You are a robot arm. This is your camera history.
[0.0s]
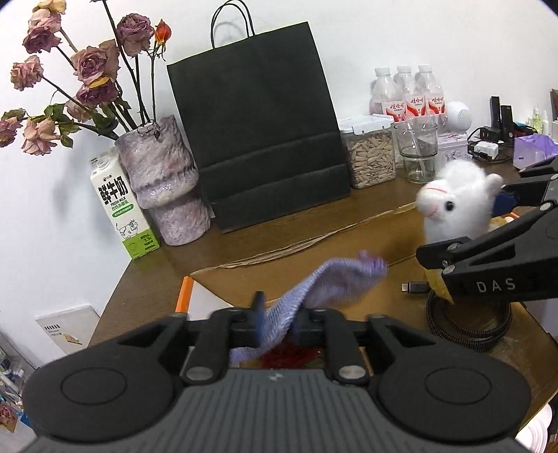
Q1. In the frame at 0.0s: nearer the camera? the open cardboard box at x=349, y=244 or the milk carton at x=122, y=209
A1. the open cardboard box

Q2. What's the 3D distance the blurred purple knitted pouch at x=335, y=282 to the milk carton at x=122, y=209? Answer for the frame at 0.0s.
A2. approximately 0.469 meters

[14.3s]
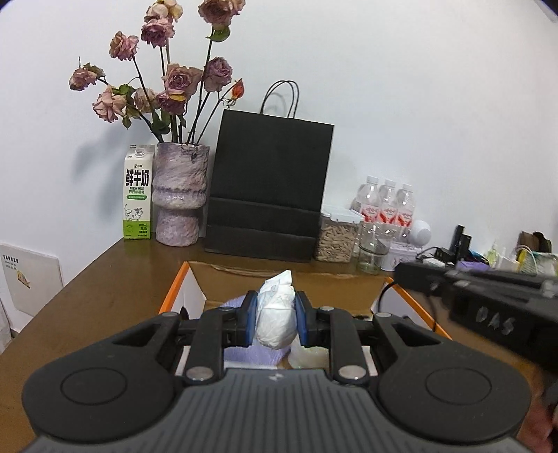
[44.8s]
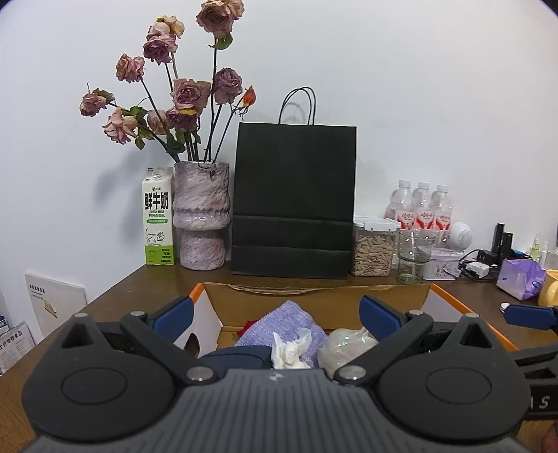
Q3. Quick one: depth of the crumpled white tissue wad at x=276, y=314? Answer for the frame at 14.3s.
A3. approximately 0.123 meters

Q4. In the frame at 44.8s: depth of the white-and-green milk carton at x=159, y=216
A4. approximately 0.569 meters

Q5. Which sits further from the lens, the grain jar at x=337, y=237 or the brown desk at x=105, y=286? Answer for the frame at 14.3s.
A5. the grain jar

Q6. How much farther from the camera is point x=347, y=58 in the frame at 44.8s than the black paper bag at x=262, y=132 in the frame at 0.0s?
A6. 0.144 meters

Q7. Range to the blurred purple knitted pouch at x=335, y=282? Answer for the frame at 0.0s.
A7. approximately 0.167 meters

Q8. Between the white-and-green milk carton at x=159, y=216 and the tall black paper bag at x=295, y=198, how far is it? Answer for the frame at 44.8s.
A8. approximately 0.318 meters

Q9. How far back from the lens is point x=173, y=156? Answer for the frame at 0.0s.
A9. approximately 0.425 meters

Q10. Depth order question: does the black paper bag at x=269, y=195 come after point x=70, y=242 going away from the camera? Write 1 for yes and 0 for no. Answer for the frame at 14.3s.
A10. 0

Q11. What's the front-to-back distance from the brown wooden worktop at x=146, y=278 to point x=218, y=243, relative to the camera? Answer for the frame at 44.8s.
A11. approximately 0.084 meters

